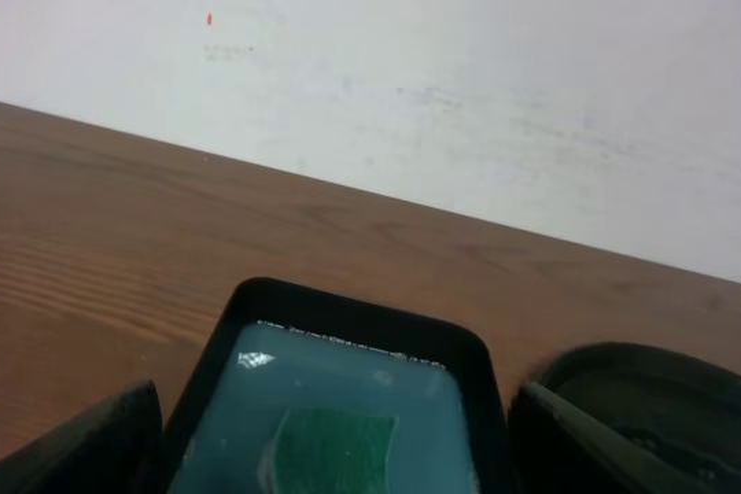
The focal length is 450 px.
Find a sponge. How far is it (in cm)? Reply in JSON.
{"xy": [331, 443], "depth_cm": 26.6}
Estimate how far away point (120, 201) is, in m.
0.427
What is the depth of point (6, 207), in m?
0.371
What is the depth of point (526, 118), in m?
0.547
